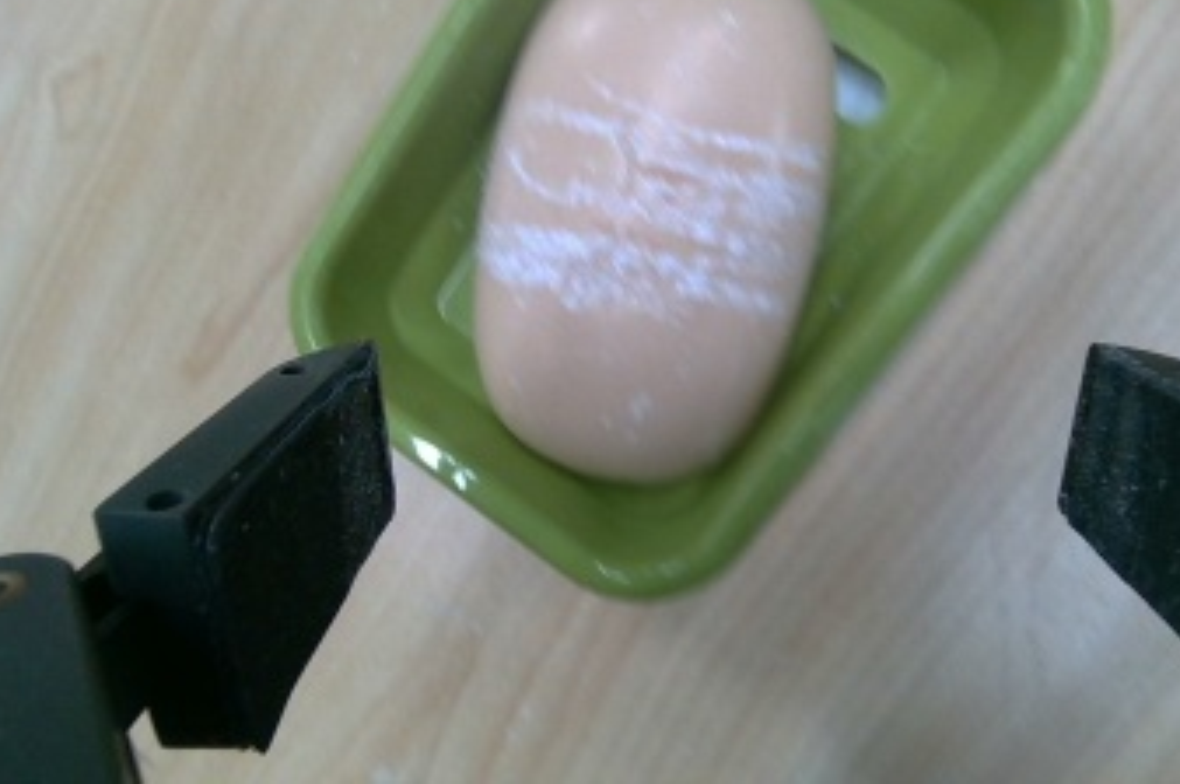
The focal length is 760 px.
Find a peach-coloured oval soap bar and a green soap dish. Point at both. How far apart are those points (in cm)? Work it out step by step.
Peach-coloured oval soap bar: pixel (656, 197), depth ≈ 11.5 cm
Green soap dish: pixel (971, 22), depth ≈ 12.2 cm
Gap in the image plane ≈ 5.9 cm
Depth gap = 12.2 - 11.5 = 0.7 cm
Total distance = sqrt(gap in the image plane^2 + depth gap^2) = sqrt(5.9^2 + 0.7^2) = 5.9 cm
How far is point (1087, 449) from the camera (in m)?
0.095
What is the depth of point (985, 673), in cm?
15.6
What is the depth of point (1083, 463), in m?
0.096
